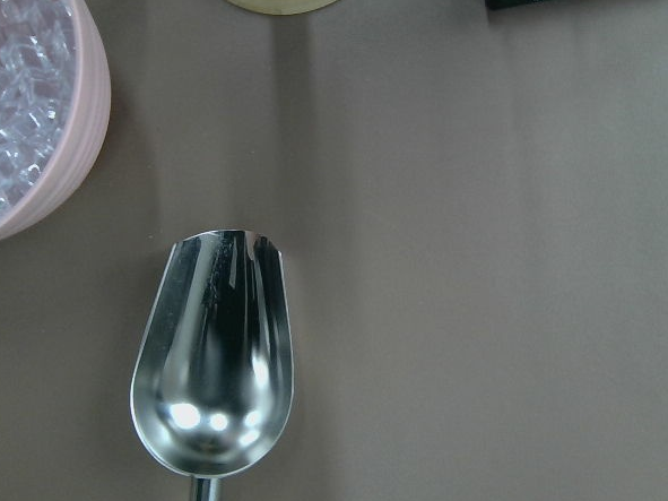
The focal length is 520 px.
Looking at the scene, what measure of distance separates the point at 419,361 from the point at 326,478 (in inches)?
3.91

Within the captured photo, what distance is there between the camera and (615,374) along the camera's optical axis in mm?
334

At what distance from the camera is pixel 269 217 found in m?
0.348

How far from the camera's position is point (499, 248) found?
1.112 ft

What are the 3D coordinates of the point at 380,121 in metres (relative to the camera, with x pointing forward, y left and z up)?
(0.345, -0.030, 0.085)

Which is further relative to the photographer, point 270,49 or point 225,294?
point 270,49

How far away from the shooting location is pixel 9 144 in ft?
1.001

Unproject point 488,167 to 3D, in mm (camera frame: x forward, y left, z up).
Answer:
(340, -100, 54)

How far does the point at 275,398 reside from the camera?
12.54 inches

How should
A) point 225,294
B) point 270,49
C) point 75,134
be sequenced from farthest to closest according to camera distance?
point 270,49 > point 225,294 > point 75,134

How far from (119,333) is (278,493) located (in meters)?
0.152

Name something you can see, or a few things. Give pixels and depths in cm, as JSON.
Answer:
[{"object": "steel scoop", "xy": [214, 365], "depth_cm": 31.7}]

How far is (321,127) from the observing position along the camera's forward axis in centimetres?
34.7

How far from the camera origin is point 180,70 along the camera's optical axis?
353 millimetres

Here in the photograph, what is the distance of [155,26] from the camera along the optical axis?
0.354m

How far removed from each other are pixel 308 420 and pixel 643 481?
0.710 ft

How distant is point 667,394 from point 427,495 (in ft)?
0.541

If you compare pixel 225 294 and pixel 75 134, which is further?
pixel 225 294
